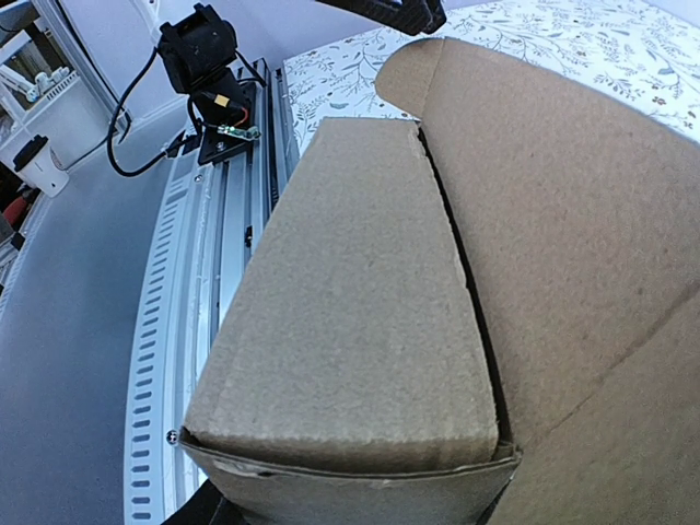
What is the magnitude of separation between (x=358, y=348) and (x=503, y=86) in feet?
0.27

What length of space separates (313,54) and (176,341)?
0.49 m

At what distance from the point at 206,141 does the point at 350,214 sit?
0.39 m

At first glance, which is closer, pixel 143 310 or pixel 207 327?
pixel 207 327

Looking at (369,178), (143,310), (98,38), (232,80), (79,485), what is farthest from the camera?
(98,38)

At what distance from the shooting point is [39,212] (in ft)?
1.77

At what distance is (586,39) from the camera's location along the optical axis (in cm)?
37.7

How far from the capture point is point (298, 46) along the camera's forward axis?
57.9 centimetres

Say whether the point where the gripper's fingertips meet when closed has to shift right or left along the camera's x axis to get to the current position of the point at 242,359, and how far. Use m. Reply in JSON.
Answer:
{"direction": "left", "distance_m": 0.020}

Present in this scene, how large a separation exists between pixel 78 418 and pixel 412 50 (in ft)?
1.20

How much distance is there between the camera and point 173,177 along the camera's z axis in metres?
0.41

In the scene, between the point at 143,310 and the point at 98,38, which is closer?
the point at 143,310

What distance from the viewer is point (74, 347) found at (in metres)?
0.29

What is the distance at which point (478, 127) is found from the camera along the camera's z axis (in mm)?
104

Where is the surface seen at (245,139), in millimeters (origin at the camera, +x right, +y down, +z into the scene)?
(-119, -135, 392)

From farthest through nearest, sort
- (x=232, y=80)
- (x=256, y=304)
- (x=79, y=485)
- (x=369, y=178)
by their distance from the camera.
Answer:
(x=232, y=80)
(x=79, y=485)
(x=369, y=178)
(x=256, y=304)

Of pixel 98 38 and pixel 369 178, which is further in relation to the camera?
pixel 98 38

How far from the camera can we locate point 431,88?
6.47 inches

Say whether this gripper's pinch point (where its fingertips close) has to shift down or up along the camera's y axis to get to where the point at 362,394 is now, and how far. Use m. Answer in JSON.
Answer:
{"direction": "up", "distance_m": 0.032}

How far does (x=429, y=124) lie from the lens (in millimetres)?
156

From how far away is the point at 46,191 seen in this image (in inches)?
21.54

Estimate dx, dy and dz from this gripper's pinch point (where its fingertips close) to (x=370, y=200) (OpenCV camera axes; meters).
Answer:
(0.004, -0.069, 0.012)

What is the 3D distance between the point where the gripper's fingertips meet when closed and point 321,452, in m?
0.05

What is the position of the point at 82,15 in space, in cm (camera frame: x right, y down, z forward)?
(-46.5, -42.2, 43.0)

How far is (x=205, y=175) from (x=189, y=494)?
0.32 m

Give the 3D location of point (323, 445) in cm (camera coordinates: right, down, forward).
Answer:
(-0.4, 2.7, 4.9)

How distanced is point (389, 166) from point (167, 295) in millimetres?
242
